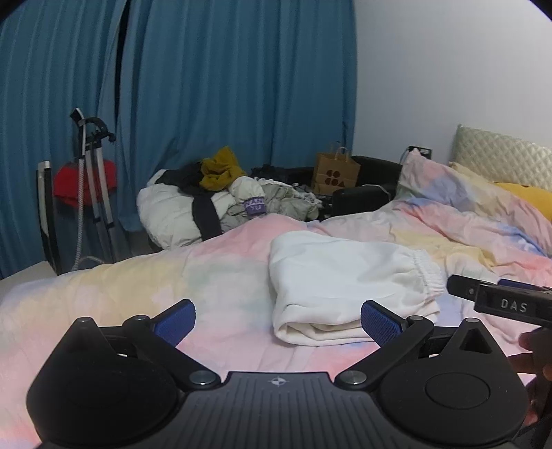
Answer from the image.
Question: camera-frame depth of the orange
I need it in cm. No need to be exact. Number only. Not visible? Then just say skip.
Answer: skip

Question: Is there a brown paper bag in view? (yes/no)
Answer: yes

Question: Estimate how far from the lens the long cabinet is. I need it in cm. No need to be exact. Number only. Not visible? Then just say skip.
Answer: skip

